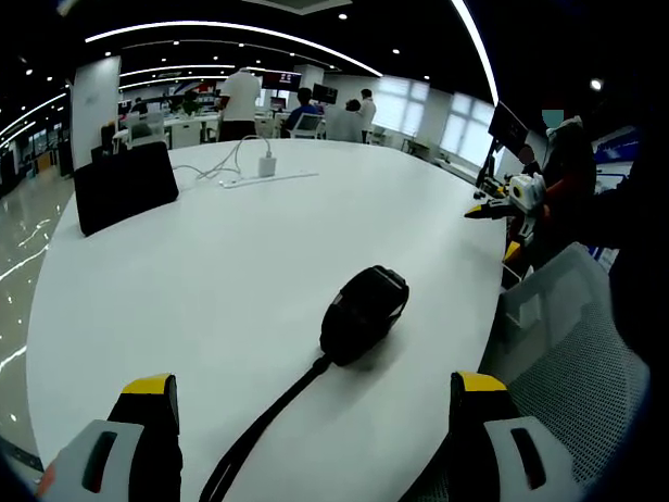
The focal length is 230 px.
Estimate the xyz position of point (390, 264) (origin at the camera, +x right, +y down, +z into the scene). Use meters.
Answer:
(0.088, 0.021, 0.356)

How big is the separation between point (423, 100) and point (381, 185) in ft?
18.287

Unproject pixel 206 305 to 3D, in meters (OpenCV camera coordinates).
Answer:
(-0.140, 0.059, 0.220)

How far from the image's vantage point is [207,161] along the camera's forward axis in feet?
2.049

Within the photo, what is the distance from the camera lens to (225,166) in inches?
23.28

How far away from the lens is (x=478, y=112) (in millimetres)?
3799

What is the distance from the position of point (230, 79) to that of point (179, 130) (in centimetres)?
104.2

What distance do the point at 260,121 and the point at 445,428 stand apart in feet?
13.058

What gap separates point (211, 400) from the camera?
0.143 meters

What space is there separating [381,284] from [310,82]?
701.4 cm

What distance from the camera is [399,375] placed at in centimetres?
20.3

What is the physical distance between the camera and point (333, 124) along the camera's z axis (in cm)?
176.5

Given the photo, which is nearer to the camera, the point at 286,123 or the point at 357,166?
the point at 357,166

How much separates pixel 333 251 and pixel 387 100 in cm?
636.3

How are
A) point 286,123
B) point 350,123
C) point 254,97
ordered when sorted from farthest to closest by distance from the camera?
point 286,123 > point 254,97 > point 350,123

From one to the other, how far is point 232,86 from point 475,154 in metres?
4.882

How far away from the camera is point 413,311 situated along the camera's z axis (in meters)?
0.282

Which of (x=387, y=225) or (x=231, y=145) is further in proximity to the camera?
(x=231, y=145)

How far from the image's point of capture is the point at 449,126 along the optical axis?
437.7cm

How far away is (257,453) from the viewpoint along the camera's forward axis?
11.8cm

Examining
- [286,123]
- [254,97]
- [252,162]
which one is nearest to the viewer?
[252,162]

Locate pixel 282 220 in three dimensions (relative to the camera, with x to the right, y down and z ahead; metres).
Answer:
(-0.091, -0.055, 0.398)

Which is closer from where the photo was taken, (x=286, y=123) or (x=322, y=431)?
(x=322, y=431)
